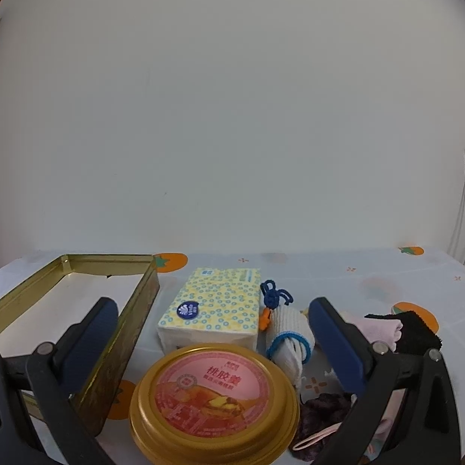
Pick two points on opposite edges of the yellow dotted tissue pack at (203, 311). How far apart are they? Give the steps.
Physical size ≈ 8.8 cm
Edges: (165, 311), (259, 311)
Size in pixels = 259 − 165 = 94 px
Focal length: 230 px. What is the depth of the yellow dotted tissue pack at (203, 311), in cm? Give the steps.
Distance = focal length × physical size / size in pixels = 230 × 8.8 / 94 = 21.5 cm
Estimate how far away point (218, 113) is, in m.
0.36
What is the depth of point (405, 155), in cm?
34.0
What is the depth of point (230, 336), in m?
0.18
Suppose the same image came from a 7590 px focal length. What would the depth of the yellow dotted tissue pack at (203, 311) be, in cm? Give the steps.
Distance = focal length × physical size / size in pixels = 7590 × 8.8 / 94 = 710.6 cm
